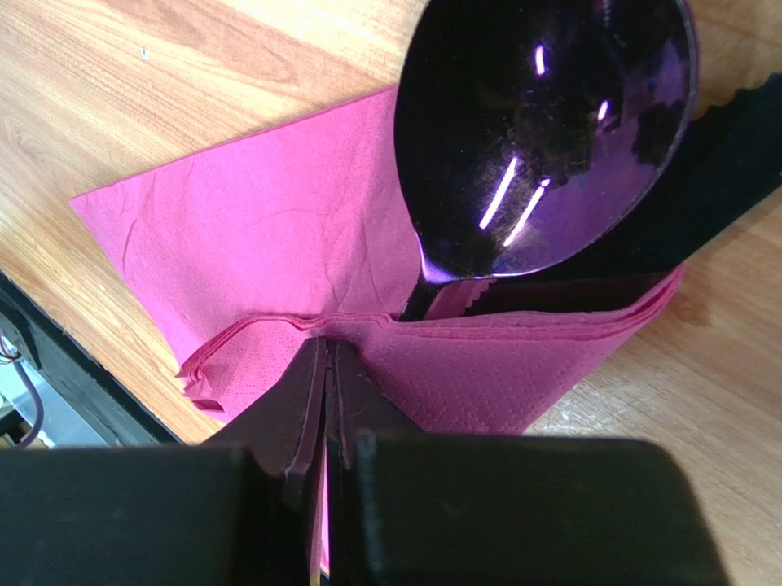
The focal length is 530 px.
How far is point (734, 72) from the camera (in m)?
0.063
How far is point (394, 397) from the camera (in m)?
0.122
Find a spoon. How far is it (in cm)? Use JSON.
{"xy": [546, 123], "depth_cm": 7.4}
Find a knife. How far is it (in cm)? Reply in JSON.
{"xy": [753, 146], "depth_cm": 6.4}
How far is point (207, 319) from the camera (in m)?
0.190
